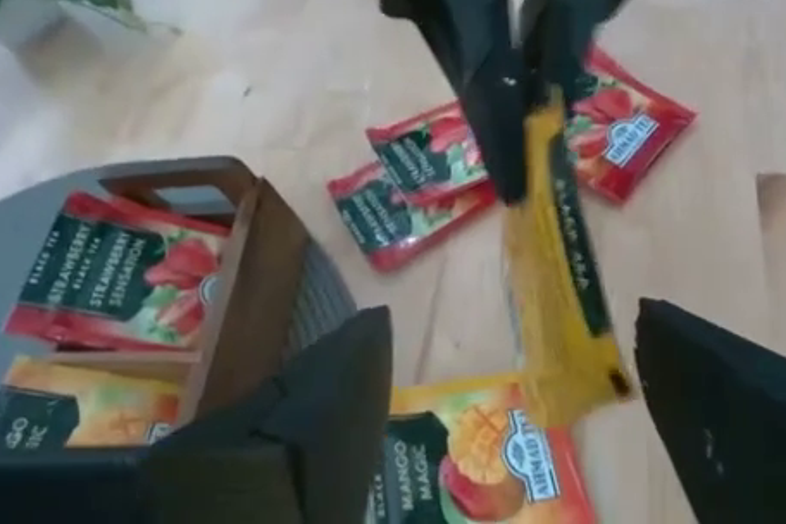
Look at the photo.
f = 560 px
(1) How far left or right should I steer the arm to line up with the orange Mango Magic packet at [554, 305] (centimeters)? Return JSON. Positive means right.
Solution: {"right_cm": 1.1}
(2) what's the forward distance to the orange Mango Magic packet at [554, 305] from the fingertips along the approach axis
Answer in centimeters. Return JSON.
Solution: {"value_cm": 1.0}
